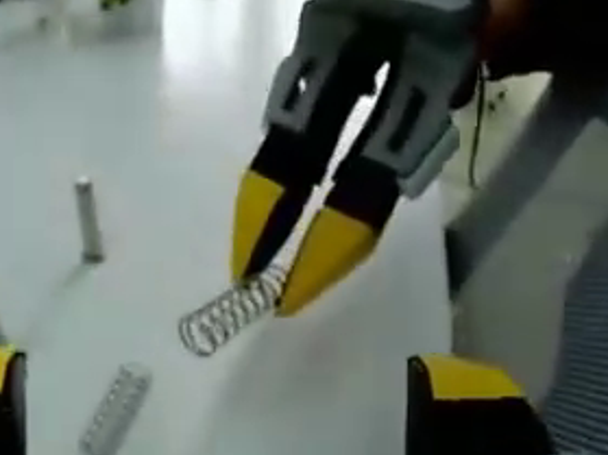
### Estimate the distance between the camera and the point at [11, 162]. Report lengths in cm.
approx. 35.3 cm

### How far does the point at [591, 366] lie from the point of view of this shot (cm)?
approx. 18.0 cm

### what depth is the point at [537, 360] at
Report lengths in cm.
approx. 21.5 cm

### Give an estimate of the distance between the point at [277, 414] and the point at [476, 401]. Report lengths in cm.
approx. 13.8 cm

